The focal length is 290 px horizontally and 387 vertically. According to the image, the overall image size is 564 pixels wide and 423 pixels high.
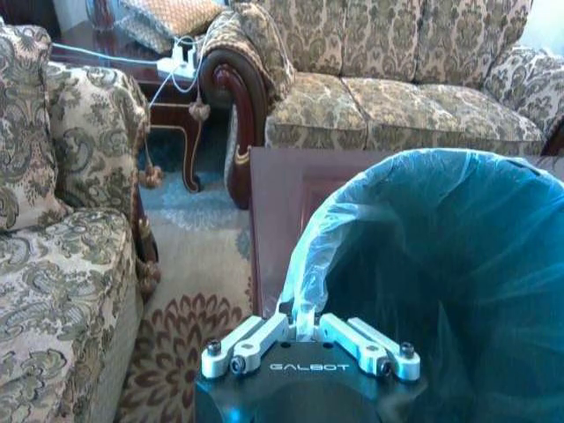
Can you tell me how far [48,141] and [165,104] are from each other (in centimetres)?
65.5

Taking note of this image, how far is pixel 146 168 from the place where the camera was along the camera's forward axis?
1.09 metres

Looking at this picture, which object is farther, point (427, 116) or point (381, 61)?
point (381, 61)

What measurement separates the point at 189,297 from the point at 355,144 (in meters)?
0.96

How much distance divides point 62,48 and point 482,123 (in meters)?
2.21

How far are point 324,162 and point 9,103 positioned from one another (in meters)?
0.88

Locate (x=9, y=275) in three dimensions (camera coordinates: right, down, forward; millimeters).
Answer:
(-624, 107, 634)

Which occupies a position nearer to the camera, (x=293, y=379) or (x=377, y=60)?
(x=293, y=379)

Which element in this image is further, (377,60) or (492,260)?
(377,60)

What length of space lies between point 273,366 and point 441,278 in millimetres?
184

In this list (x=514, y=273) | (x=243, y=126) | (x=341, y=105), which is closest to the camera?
(x=514, y=273)

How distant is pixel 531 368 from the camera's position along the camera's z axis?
0.710 ft

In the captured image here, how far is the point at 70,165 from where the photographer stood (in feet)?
2.63

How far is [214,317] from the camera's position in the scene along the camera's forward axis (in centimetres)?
115.9

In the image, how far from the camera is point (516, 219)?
20.7 centimetres

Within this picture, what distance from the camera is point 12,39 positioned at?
723 millimetres

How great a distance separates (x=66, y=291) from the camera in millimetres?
630

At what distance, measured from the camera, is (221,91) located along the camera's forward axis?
1318 millimetres

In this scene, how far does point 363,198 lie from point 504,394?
0.570 ft

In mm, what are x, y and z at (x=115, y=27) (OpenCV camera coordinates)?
(-1021, -825, 1686)

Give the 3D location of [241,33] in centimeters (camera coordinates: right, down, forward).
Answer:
(-21.8, -64.8, 137.0)

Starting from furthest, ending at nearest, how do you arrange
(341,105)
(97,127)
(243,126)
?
(341,105) > (243,126) > (97,127)

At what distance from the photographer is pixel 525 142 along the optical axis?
1563 millimetres
